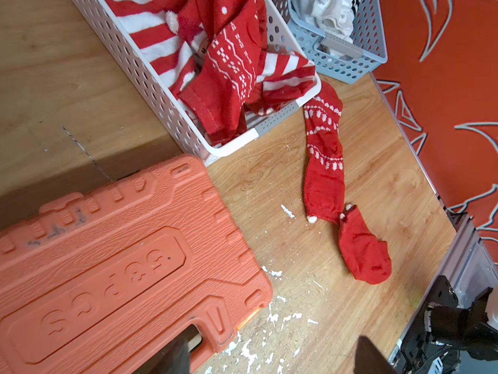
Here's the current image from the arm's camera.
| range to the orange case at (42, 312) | 20 centimetres. |
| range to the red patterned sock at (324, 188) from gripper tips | 35 centimetres. |
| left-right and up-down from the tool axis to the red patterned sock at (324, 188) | Right: 9 centimetres / down: 8 centimetres. |
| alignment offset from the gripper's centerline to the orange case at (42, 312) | Left: 18 centimetres / down: 7 centimetres. |
